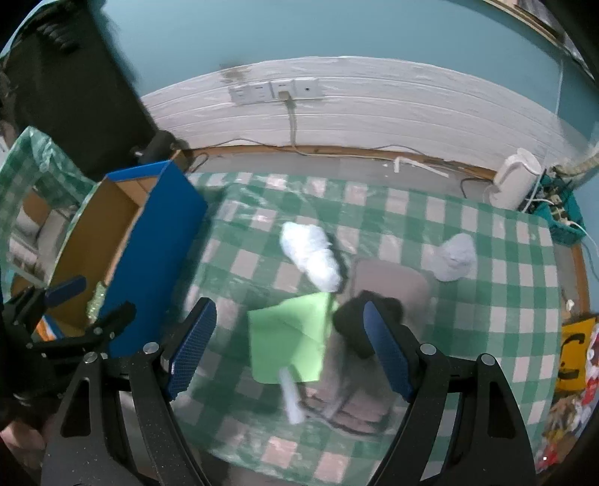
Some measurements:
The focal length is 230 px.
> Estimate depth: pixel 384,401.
Pixel 384,401 is at a depth of 16.4cm.
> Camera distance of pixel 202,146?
From the viewpoint of this photo, pixel 202,146 is 104.0cm away.
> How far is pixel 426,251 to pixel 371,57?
The actual distance between pixel 426,251 and pixel 371,57 is close to 61.6cm.
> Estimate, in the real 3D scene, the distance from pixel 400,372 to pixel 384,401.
The estimated distance from pixel 384,401 to pixel 400,372 is 14.8cm.
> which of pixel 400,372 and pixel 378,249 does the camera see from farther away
In this photo, of pixel 400,372 and pixel 378,249, the more distant one is pixel 378,249.
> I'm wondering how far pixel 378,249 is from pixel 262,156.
Measured point to point, pixel 262,156 and pixel 378,249 are 82.1cm apart.
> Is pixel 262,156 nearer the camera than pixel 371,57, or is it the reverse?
The nearer to the camera, of pixel 262,156 and pixel 371,57, is pixel 371,57.
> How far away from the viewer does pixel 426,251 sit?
Pixel 426,251 is at a depth of 27.1cm.
